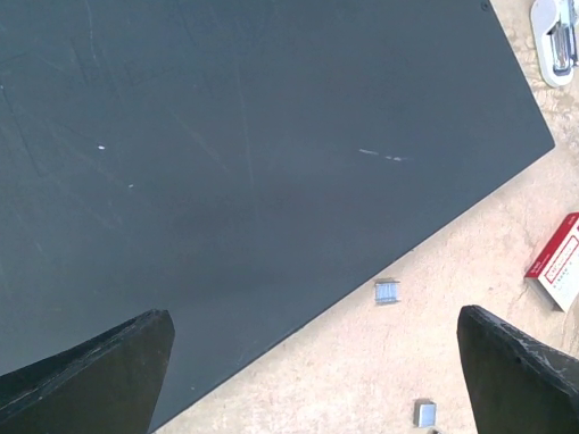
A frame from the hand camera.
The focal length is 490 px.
Operator: If you want to line up with the tiny scrap at (385, 289), is it a left or a right move?
Robot: right
Operator: Am I to the right of the red-and-white box at (569, 258), meaning I should slide left? Reply YES or NO.
Robot: NO
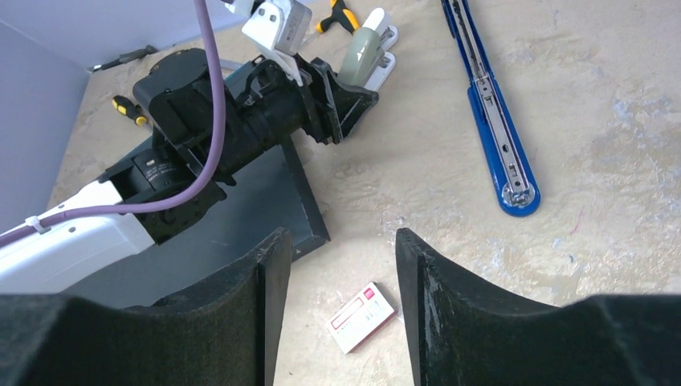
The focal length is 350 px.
Operator: If you want to line up with the white casing at (48, 260), is it a left or a right move?
Robot: left
Operator: Am I to the right of the red-and-white box at (367, 311), meaning I should slide left? Reply YES or NO.
Robot: NO
